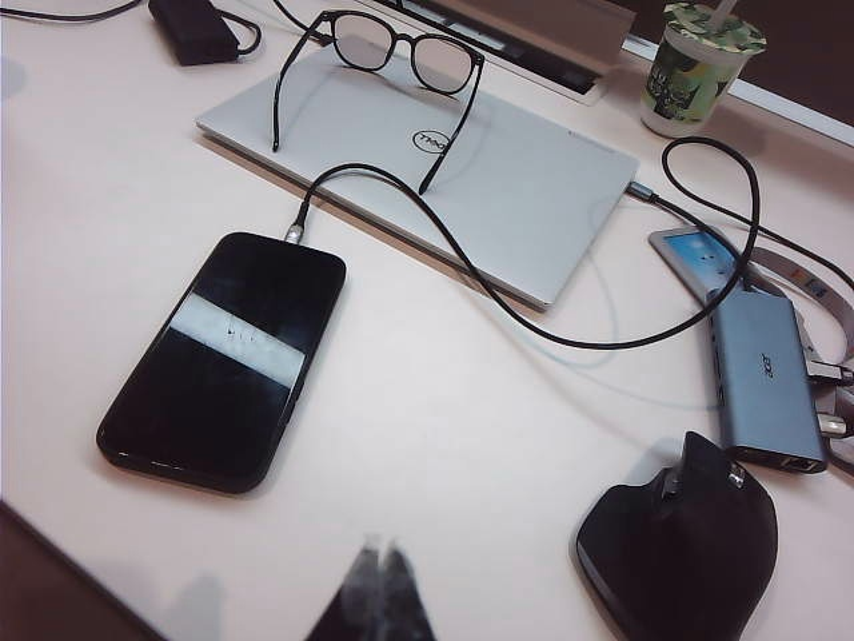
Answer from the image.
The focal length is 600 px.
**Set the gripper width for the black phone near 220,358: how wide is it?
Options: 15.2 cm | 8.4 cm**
8.4 cm

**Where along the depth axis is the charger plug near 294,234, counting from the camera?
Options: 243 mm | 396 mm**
396 mm

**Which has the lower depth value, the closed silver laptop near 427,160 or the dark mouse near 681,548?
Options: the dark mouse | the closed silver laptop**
the dark mouse

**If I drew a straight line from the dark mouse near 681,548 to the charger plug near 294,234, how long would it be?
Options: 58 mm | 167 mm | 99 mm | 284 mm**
284 mm

